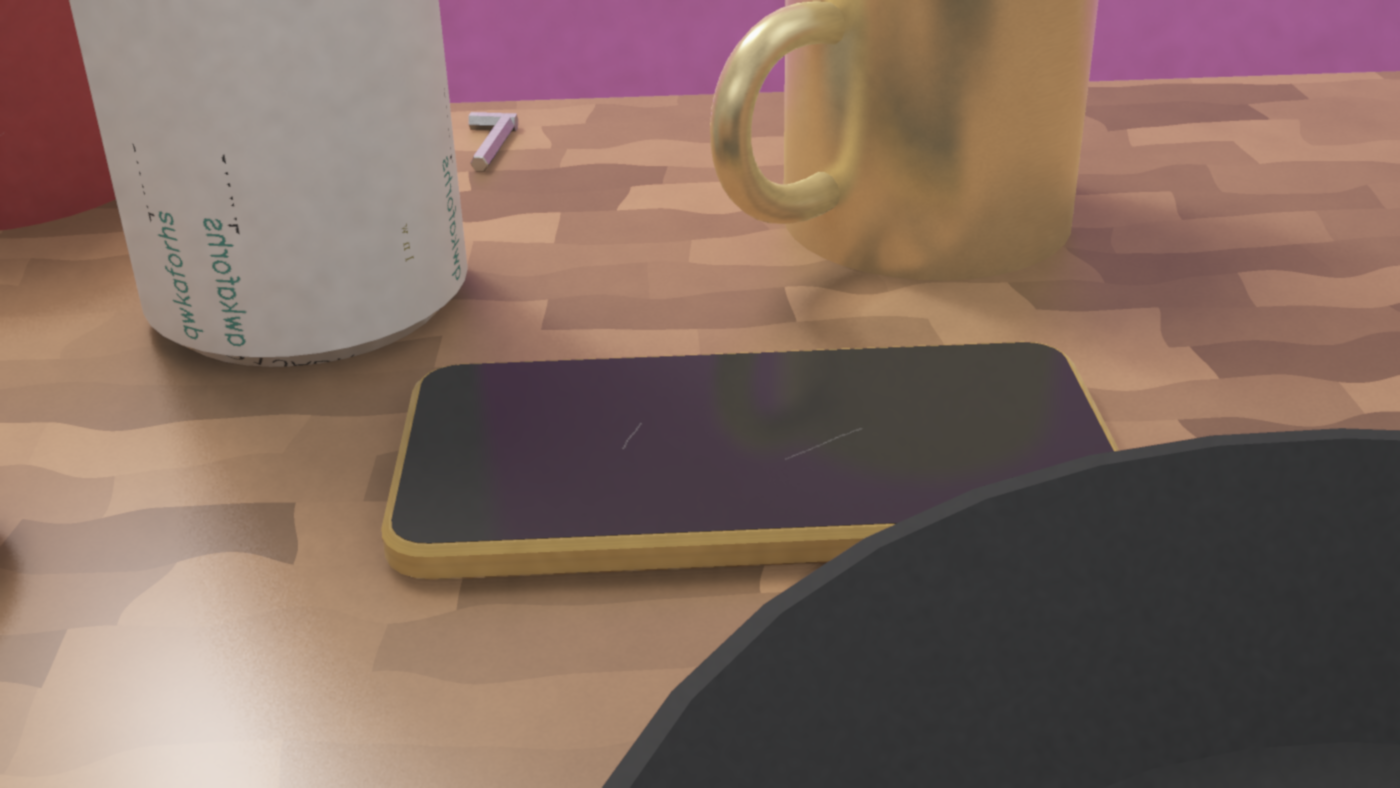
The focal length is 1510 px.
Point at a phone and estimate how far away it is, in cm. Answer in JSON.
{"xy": [715, 454], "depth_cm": 30.2}
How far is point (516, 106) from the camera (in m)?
0.498
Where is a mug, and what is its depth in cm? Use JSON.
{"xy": [915, 130], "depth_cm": 36.5}
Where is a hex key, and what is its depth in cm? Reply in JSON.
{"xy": [495, 137], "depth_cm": 46.1}
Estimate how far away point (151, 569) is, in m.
0.287
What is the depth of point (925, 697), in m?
0.216
